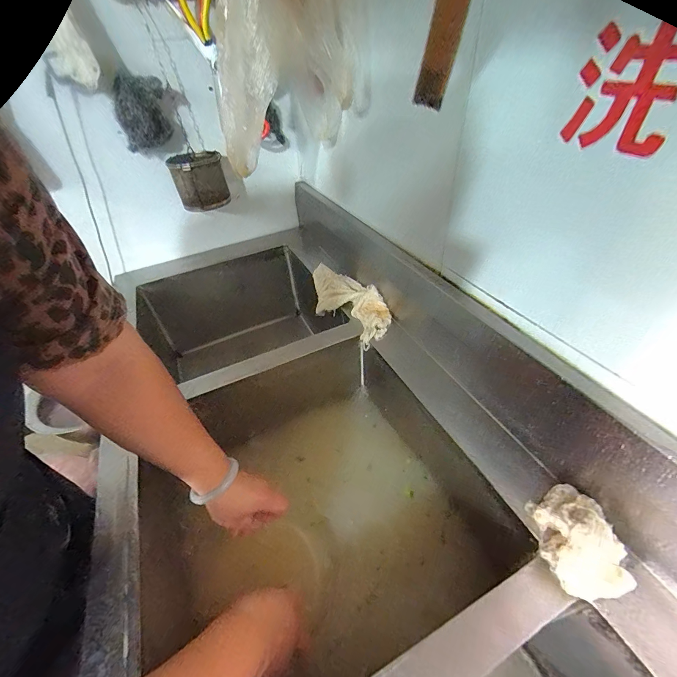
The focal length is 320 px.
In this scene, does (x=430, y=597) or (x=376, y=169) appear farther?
(x=376, y=169)

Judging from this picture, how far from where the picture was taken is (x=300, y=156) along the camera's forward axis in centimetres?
84.3

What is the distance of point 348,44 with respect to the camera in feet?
1.58

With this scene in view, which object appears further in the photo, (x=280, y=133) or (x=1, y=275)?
(x=280, y=133)

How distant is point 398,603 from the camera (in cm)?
42.5

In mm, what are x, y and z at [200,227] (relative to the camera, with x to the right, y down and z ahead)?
(-374, -303, 880)

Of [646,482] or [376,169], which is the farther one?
[376,169]

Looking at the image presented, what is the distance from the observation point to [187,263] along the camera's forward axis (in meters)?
0.89

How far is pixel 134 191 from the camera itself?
0.77 meters

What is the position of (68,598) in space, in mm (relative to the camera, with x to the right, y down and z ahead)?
(-261, 252, 314)

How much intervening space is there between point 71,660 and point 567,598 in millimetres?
463

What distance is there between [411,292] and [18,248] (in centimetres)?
49.5

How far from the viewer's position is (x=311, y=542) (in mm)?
512

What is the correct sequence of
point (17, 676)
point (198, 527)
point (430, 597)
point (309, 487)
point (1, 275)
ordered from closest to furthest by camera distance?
1. point (1, 275)
2. point (17, 676)
3. point (430, 597)
4. point (198, 527)
5. point (309, 487)

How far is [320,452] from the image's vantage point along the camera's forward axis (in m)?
0.62

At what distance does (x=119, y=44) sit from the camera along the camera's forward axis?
60.5cm

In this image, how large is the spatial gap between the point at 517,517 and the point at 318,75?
0.70 meters

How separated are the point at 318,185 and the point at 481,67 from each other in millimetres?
603

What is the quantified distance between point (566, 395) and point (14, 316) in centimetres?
51.2

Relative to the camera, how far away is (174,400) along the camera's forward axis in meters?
0.41

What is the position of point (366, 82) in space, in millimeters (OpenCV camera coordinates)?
(46, -416, 526)

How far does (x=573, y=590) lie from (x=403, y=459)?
0.923 ft

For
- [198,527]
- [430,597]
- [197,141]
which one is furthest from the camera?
[197,141]
